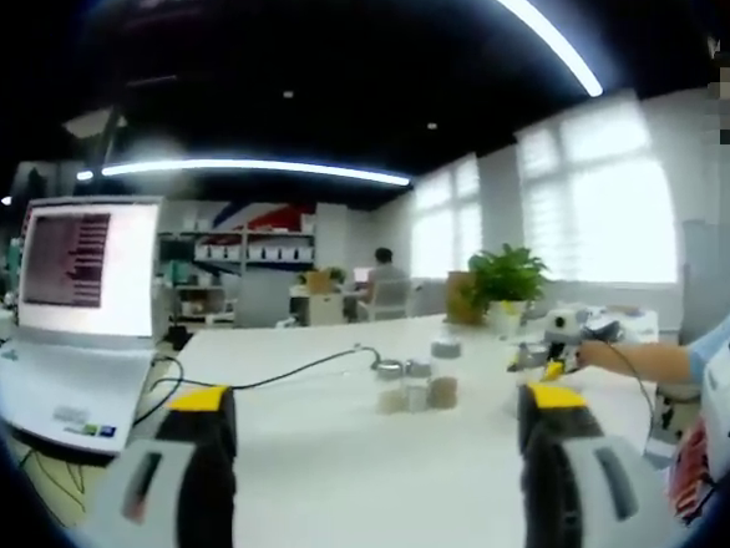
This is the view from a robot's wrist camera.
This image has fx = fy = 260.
Seen from the camera, the spot at [398, 411] lies at a depth of 0.41 meters.
Seen from the camera, the spot at [277, 399] lies at a depth of 0.44 meters.
Seen from the camera, the spot at [562, 349] lies at a depth of 0.36 meters.
Seen from the camera, the spot at [480, 188] lies at a depth of 3.04 meters.
